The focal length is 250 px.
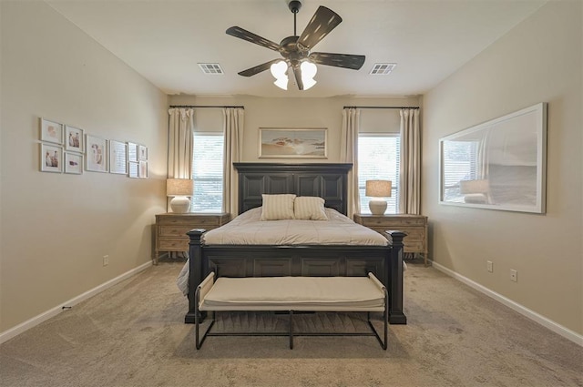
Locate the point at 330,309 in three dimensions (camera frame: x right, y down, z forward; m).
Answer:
(0.31, 0.92, 2.01)

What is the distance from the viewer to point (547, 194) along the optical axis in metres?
2.39

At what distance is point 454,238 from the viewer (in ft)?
12.4

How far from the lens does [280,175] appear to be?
14.8 feet

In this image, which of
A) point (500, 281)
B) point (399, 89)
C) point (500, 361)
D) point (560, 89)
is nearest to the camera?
point (500, 361)

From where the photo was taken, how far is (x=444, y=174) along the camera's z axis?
13.1 feet

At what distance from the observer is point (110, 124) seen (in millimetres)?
3354

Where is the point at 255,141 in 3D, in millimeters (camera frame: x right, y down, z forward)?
(-682, -984, 4805)

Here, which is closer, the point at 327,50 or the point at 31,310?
the point at 31,310

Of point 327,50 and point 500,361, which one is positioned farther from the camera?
point 327,50

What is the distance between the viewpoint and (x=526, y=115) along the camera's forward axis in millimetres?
2580

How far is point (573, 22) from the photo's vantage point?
218 centimetres

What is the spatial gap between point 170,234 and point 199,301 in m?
2.62

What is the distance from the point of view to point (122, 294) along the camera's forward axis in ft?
10.2

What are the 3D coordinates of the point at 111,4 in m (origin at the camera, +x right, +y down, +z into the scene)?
(-1.75, -1.84, 2.46)

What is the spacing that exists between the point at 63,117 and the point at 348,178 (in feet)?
13.2

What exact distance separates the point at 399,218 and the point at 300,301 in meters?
2.88

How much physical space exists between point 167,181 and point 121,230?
1.17m

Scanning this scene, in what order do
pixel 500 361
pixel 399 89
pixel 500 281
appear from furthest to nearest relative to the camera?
1. pixel 399 89
2. pixel 500 281
3. pixel 500 361

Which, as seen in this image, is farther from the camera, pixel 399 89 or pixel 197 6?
pixel 399 89

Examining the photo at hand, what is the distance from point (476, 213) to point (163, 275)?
4484 mm

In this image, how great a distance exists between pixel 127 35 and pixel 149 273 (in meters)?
3.22

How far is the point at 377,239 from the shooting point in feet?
8.08
